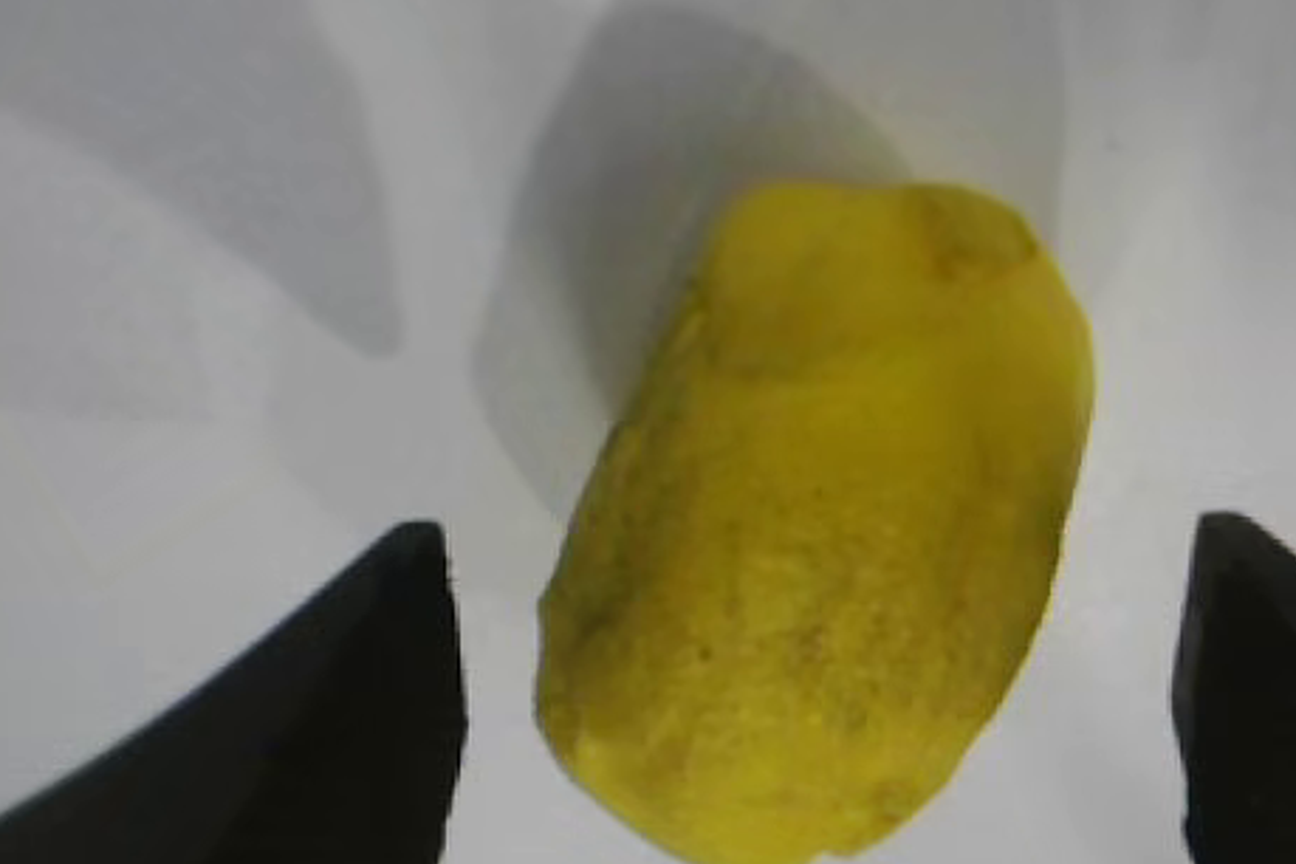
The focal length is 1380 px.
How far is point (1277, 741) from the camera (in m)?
0.097
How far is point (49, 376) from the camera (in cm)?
14.8
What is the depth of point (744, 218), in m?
0.134
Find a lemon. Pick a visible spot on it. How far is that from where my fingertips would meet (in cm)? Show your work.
Where the fingertips would meet: at (814, 613), depth ≈ 12.1 cm
Lemon: at (820, 523), depth ≈ 11.5 cm
Forward = object depth - fingertip depth = 11.5 - 12.1 = -0.6 cm
Right of the fingertips ≈ 0.1 cm
Down from the fingertips ≈ -0.9 cm
Straight-line distance = sqrt(forward^2 + right^2 + down^2) = sqrt((-0.6)^2 + 0.1^2 + (-0.9)^2) = 1.1 cm
